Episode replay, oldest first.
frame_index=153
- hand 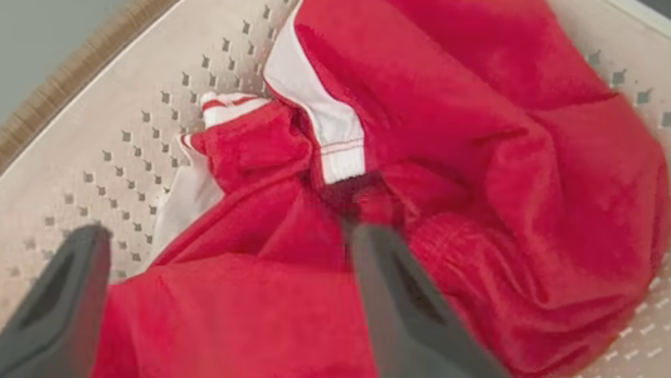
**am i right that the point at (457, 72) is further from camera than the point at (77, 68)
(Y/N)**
Y

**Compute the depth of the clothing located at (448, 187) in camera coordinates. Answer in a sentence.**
From the lens, the clothing located at (448, 187) is about 29.4 centimetres away.

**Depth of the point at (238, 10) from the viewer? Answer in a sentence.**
The z-distance from the camera to the point at (238, 10) is 25.5 centimetres.

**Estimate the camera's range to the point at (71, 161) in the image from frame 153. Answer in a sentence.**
Looking through the camera, the point at (71, 161) in the image from frame 153 is about 23.0 centimetres away.

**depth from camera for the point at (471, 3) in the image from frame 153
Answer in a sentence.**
The camera sees the point at (471, 3) in the image from frame 153 at a depth of 26.6 centimetres.

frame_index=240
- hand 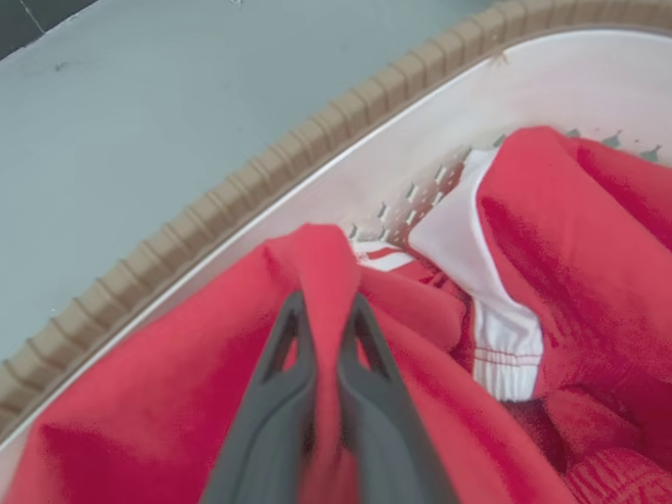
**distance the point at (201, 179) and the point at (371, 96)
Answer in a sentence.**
Measured in 3D, the distance from the point at (201, 179) to the point at (371, 96) is 19.1 centimetres.

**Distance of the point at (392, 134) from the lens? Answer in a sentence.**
In this image, the depth of the point at (392, 134) is roughly 13.1 centimetres.

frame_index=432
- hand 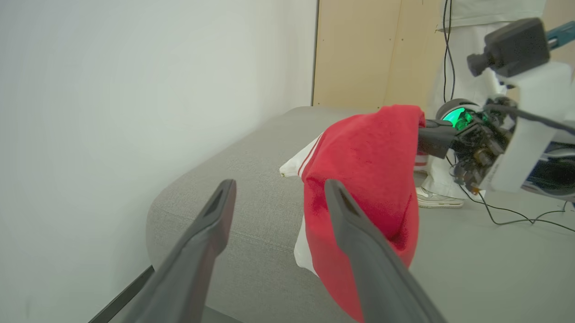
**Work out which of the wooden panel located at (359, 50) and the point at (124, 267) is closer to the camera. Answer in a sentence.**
Looking at the wooden panel located at (359, 50) and the point at (124, 267), the camera sits closer to the point at (124, 267).

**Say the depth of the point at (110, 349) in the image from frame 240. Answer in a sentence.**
The camera sees the point at (110, 349) in the image from frame 240 at a depth of 11.0 centimetres.

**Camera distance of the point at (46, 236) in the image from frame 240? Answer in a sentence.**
The distance from the camera to the point at (46, 236) in the image from frame 240 is 28.2 centimetres.

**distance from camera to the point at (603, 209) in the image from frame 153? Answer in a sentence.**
The distance between the camera and the point at (603, 209) in the image from frame 153 comes out to 25.9 centimetres.

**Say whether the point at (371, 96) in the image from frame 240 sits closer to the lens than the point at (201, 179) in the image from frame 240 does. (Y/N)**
Y

